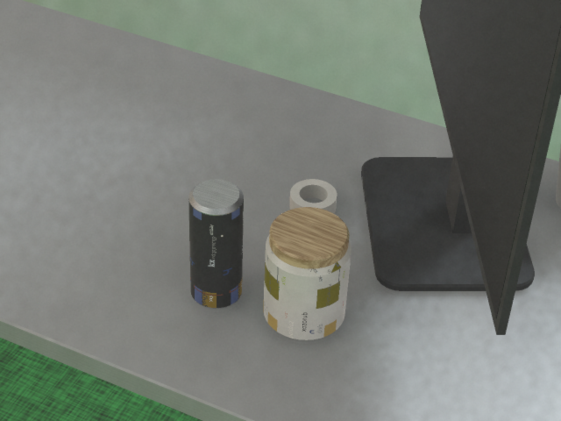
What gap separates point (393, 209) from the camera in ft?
4.294

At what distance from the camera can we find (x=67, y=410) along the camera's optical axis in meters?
2.105

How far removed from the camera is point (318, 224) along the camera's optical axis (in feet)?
3.702

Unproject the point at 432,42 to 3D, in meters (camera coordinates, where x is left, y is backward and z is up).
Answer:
(-0.176, -1.352, 0.194)

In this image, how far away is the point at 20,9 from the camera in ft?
5.330

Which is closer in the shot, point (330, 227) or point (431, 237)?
point (330, 227)

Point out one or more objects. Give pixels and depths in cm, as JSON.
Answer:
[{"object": "can", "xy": [216, 243], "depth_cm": 113.1}]

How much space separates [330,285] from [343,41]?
78.1cm

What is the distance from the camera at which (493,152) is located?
3.440 feet

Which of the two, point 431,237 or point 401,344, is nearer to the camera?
point 401,344

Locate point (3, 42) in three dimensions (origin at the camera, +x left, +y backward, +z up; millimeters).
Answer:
(370, -1559, 224)

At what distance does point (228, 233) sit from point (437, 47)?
36.2 centimetres

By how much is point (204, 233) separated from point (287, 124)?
34.9 centimetres

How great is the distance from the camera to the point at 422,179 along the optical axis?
1351 mm

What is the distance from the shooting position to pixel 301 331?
3.773ft

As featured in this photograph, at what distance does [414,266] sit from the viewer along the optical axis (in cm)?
123.9

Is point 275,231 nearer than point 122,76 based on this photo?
Yes

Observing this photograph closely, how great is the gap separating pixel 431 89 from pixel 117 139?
59.1cm
